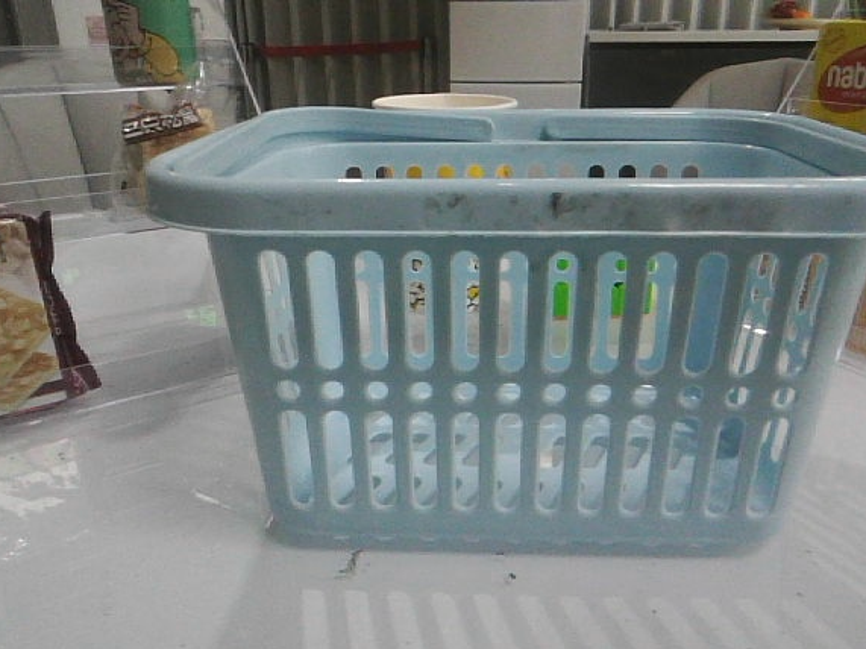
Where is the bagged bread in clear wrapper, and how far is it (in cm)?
(149, 131), 54.4 cm
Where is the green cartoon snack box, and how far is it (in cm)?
(150, 43), 58.6 cm
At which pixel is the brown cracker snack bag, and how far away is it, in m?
(32, 351), 0.471 m
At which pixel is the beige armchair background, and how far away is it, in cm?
(772, 85), 163.0 cm
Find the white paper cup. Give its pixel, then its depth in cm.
(454, 100), 67.8 cm
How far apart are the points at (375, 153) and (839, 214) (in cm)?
29.2
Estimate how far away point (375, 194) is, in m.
0.26
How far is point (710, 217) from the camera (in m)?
0.26
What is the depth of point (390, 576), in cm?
34.7
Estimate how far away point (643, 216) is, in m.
0.26
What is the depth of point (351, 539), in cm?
36.9
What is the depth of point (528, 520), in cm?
34.8
